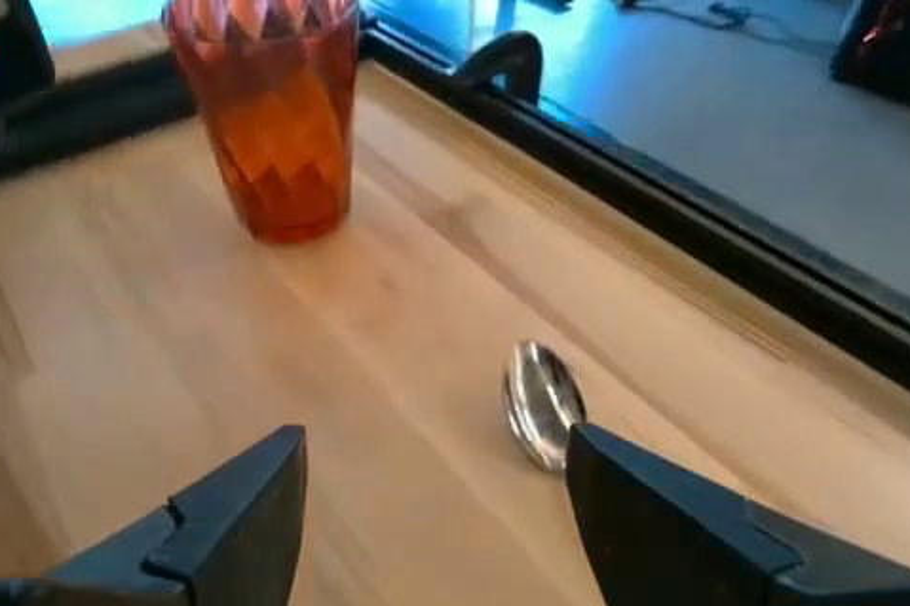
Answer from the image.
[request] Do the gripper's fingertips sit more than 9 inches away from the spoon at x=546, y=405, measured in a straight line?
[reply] no
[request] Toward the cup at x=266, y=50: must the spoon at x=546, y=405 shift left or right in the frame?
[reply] left
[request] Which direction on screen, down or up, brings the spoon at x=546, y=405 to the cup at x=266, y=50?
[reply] up
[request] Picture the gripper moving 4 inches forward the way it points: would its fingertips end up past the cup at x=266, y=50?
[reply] no
